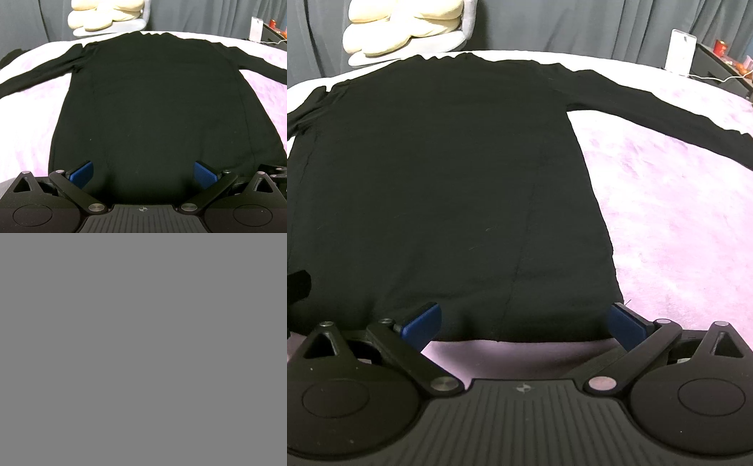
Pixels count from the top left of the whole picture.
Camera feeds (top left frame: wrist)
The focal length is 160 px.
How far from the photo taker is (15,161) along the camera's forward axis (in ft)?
0.732

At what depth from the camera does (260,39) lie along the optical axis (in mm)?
874

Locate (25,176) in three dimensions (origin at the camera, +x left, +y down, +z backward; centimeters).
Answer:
(7.3, 3.6, -7.2)

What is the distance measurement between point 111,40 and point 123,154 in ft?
1.186

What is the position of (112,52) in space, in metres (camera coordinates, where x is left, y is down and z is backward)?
(0.075, -0.159, -0.364)

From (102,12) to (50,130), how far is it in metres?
0.914

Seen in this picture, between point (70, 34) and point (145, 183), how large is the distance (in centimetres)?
132.7

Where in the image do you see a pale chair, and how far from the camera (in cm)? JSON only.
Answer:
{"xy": [111, 27], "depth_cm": 81.7}

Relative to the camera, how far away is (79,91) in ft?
0.890

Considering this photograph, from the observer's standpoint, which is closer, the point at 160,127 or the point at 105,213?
the point at 105,213

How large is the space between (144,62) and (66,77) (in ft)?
0.692

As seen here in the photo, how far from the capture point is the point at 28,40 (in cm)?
109.0

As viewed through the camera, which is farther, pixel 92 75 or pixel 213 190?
pixel 92 75

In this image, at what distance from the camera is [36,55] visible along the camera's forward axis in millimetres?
491

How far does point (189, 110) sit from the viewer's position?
22.9 cm

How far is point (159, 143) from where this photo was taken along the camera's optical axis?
19.6 centimetres

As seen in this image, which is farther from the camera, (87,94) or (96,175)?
(87,94)

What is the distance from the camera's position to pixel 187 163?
0.580 ft
